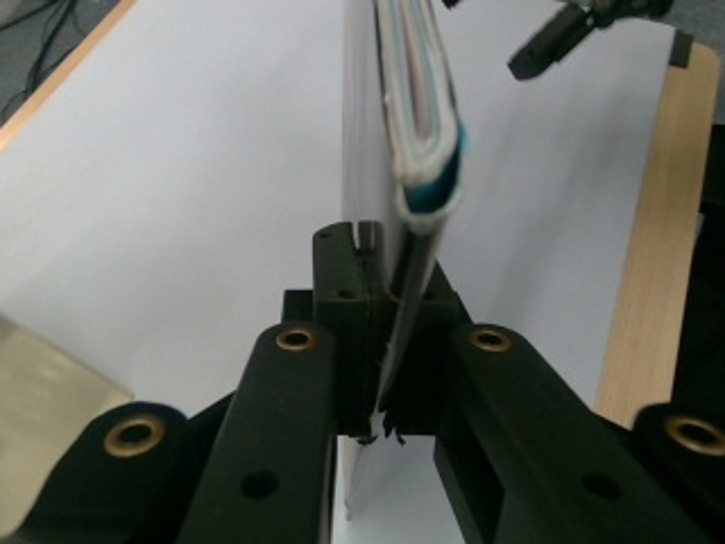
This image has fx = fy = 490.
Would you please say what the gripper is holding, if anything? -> It is holding a thin, book-like item with layered pages, seen edge-on.
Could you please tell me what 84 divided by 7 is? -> 12
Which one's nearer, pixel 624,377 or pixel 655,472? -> pixel 655,472
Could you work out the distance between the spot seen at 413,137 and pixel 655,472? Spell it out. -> five centimetres
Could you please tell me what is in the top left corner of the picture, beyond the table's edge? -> There are some dark cables lying on the grey floor.
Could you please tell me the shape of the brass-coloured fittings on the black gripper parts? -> Round, like rings
